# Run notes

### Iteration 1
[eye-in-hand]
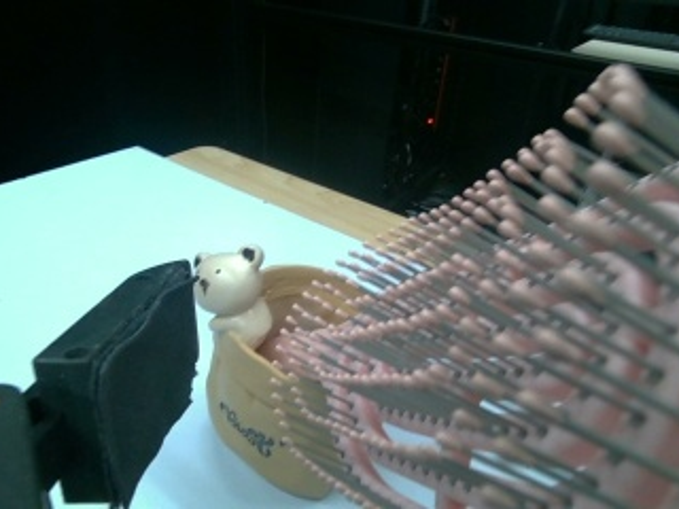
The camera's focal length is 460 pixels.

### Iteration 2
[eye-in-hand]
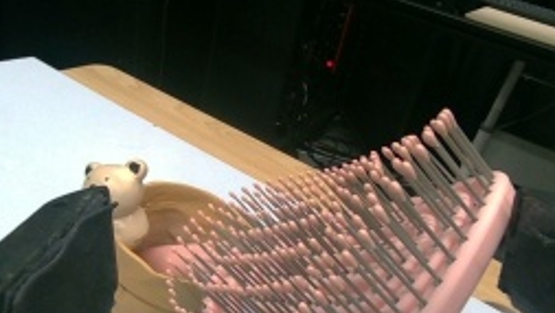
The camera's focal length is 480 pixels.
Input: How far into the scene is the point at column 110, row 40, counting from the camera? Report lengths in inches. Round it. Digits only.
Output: 55
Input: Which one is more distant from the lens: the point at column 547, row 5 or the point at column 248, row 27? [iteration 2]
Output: point at column 248, row 27
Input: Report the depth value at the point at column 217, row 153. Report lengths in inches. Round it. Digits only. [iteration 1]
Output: 23
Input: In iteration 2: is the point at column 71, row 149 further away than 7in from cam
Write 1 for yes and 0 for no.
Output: 1
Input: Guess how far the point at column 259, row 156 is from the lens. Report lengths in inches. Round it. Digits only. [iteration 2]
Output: 20
